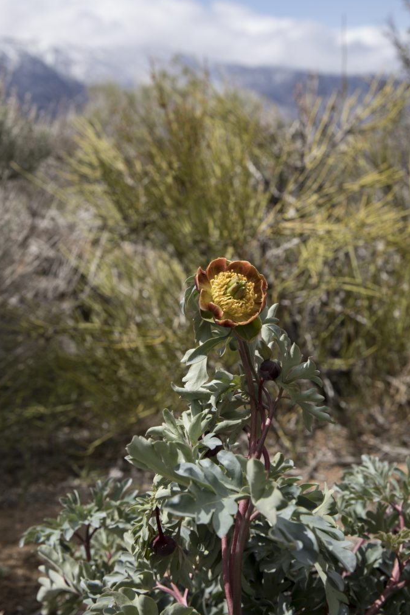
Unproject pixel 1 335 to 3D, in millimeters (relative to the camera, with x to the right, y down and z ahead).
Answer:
(-1329, 185, 3772)

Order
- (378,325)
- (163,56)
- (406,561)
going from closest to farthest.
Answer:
(406,561) → (378,325) → (163,56)

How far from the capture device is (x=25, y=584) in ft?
7.48

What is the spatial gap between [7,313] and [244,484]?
10.4 ft

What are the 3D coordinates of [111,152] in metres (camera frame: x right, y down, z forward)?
(-0.59, -0.98, 3.65)

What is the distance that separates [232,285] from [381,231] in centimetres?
251

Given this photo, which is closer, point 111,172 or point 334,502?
point 334,502

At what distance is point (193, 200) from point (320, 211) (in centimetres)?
73

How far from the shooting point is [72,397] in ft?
12.2

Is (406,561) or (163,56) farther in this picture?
(163,56)

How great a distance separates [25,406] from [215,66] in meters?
2.89

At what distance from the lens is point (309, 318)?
12.9 ft

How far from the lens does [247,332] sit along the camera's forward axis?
845mm

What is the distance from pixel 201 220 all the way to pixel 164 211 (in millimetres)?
318

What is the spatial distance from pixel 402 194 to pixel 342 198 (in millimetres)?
1431

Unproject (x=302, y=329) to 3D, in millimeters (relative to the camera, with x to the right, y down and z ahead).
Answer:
(599, 133, 3561)

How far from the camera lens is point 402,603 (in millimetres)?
1162

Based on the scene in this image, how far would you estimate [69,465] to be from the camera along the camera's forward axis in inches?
154

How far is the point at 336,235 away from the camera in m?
3.13

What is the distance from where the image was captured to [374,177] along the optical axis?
3.24 metres

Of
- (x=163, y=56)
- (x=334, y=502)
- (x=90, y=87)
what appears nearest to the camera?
(x=334, y=502)

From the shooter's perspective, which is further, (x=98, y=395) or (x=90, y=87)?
(x=90, y=87)

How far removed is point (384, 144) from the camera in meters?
5.02
